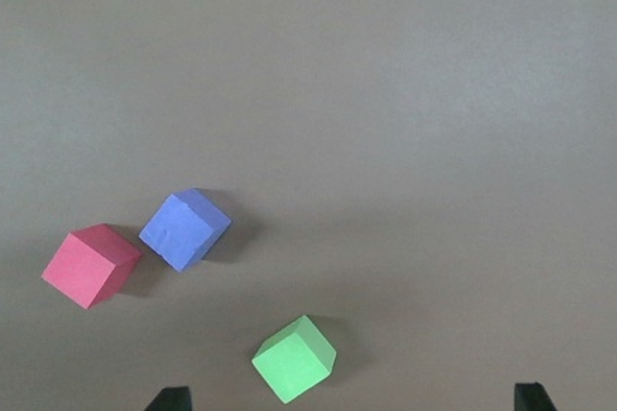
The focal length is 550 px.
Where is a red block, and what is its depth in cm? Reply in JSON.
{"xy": [95, 260], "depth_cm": 56.0}
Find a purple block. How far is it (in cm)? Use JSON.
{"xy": [185, 226], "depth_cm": 56.0}
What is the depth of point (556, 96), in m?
0.59
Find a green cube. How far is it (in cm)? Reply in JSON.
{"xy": [295, 359], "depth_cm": 57.0}
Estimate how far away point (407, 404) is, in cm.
63.4
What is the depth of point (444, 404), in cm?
63.3
